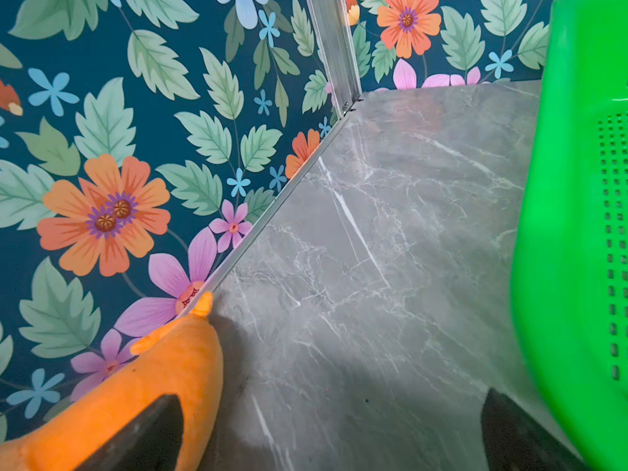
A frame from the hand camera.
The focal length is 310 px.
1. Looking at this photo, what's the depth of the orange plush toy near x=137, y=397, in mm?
161 mm.
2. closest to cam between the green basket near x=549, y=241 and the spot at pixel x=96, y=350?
The green basket near x=549, y=241.
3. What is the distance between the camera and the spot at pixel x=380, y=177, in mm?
333 mm.
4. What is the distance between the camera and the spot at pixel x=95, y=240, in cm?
28.7 cm.
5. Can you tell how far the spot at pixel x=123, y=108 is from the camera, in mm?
287 mm.
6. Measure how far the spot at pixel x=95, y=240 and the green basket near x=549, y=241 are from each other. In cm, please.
32.6 cm.
